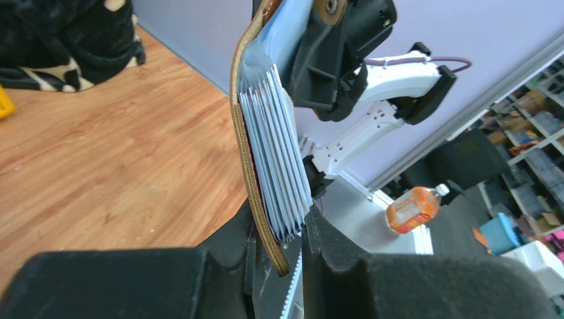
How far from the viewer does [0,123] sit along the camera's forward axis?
45.8 centimetres

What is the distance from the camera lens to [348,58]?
0.309 m

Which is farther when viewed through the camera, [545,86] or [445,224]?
[545,86]

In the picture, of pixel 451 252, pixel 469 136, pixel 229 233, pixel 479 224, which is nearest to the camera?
pixel 229 233

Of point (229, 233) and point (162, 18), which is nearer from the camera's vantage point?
point (229, 233)

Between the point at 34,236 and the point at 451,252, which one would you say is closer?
the point at 34,236

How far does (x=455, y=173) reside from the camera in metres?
2.528

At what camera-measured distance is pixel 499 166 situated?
7.700ft

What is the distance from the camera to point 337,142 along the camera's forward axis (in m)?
0.613

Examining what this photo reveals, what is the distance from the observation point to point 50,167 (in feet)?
1.506

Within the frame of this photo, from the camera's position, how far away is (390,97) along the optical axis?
43.7 centimetres

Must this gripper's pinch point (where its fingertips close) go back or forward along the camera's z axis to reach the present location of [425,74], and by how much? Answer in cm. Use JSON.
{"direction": "forward", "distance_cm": 29.7}

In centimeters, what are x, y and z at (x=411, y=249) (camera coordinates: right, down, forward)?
(40.0, 28.1, 92.0)

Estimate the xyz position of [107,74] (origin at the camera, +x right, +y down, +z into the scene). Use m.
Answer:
(-0.397, -0.196, 0.628)

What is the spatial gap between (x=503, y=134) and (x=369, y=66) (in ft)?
20.337

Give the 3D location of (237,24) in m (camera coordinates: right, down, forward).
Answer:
(-0.146, -0.405, 0.836)

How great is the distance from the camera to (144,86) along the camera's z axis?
694 millimetres

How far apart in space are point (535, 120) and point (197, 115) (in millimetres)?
6176

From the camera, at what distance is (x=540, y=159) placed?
4.448m

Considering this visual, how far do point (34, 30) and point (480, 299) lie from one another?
654mm

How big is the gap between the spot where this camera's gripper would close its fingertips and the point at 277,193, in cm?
4.4

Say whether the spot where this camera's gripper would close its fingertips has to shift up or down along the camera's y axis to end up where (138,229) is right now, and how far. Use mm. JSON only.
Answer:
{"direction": "down", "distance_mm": 94}

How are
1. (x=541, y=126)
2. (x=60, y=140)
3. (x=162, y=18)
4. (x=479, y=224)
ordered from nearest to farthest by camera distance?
1. (x=60, y=140)
2. (x=162, y=18)
3. (x=479, y=224)
4. (x=541, y=126)

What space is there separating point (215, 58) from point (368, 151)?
0.573 meters

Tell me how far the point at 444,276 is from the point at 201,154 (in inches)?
26.21

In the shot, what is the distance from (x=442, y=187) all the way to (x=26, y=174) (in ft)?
3.150

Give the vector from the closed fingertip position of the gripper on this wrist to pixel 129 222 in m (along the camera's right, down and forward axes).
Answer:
(-0.262, 0.082, 0.326)
